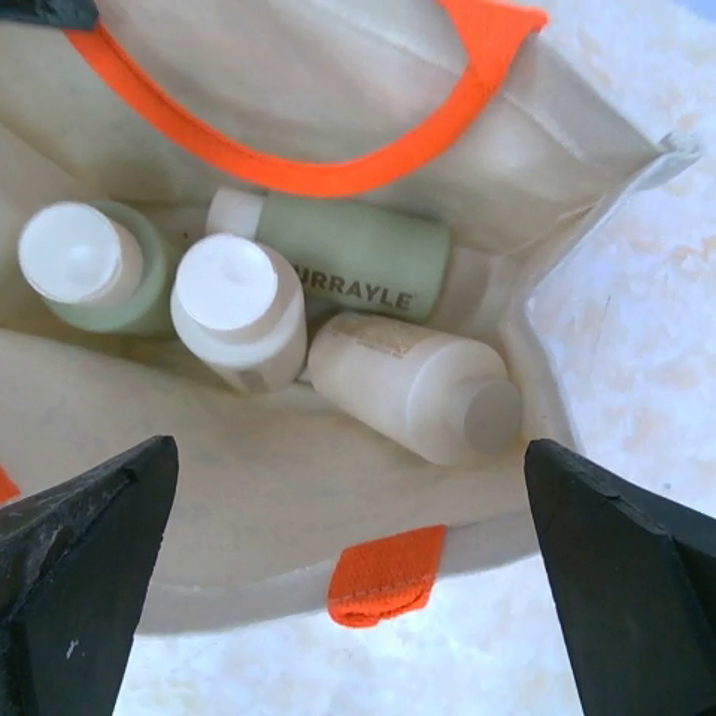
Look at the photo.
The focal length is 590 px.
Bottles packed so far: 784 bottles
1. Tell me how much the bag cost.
Can't tell from the photo.
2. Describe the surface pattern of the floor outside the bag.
The floor is pale with mottled, light tan patches.
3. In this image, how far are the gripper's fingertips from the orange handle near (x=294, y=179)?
179mm
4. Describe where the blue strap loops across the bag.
The strap is orange, not blue.
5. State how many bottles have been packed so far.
So far, 784 bottles have been packed.
